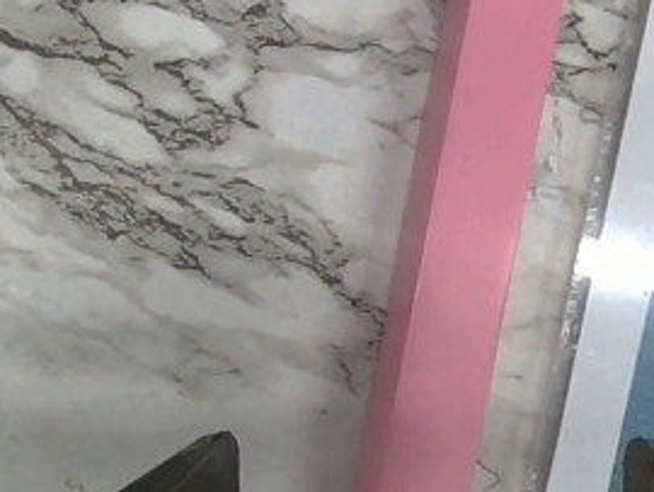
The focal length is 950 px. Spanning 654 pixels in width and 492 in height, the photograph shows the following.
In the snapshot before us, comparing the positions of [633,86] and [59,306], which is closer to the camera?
[59,306]

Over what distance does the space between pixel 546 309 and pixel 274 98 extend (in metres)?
0.078

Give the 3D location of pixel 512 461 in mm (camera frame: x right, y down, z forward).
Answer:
(44, 51, 218)

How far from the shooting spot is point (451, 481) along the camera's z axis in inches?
8.07

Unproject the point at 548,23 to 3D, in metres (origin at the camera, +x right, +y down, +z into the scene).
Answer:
(0.049, -0.049, 0.210)

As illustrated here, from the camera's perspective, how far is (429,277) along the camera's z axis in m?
0.205

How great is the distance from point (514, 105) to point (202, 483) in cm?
11.7

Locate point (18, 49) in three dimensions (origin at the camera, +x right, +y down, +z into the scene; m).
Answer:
(-0.059, -0.038, 0.201)

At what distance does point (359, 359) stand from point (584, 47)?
0.092m

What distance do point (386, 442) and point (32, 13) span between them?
0.112m

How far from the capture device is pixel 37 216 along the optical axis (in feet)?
0.657

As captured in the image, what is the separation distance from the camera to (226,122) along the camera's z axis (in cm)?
20.8

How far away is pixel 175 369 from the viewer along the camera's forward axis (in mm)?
204

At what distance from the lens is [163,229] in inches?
8.06

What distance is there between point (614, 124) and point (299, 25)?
0.255 feet

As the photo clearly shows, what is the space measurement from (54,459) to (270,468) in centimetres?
4.4

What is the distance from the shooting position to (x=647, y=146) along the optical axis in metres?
0.224

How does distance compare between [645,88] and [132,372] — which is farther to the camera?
[645,88]

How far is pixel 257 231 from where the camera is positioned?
0.684 ft

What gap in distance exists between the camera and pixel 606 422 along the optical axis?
220 millimetres

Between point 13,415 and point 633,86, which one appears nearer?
point 13,415
